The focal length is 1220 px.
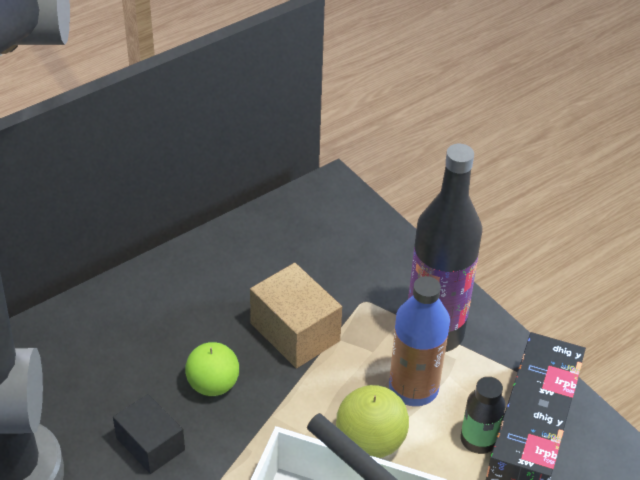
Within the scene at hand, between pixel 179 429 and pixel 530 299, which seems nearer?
pixel 179 429

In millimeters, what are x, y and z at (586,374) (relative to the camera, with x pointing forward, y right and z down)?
(2531, 552, 279)

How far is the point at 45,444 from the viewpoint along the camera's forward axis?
4.504 feet

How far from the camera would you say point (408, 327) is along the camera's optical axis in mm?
1376

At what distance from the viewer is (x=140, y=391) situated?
4.825 ft

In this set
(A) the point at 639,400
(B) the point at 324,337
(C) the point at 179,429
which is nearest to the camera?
(C) the point at 179,429

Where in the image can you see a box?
(295, 315)

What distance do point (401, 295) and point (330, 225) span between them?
156mm

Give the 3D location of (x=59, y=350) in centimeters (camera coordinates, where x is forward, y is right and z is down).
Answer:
(151.1, -32.2, 13.7)

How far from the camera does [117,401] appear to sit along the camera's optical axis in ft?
4.789

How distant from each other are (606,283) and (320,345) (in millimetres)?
1363

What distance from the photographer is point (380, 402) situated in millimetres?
1373

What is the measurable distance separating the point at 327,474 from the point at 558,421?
0.874ft

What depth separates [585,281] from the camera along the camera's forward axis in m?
2.713

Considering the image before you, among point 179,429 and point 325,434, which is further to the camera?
point 179,429

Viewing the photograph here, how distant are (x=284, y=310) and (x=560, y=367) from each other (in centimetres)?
33.4

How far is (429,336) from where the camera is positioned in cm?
137.3

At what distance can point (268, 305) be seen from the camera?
4.859 feet
